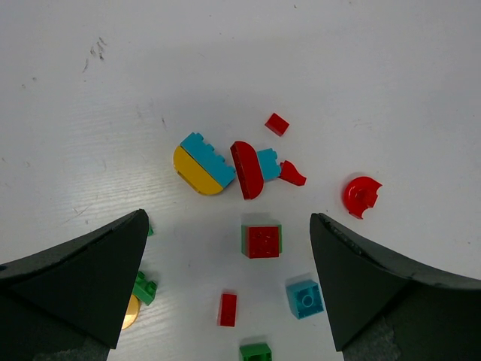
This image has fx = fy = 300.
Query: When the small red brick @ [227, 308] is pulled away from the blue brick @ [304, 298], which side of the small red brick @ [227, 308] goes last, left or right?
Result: right
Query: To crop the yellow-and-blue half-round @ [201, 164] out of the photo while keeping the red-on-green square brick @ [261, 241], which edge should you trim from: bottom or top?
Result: top
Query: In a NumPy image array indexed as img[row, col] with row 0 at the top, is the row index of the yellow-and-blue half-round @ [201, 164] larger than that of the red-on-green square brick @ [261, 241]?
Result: no
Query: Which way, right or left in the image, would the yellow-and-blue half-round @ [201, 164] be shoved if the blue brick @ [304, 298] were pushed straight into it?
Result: left
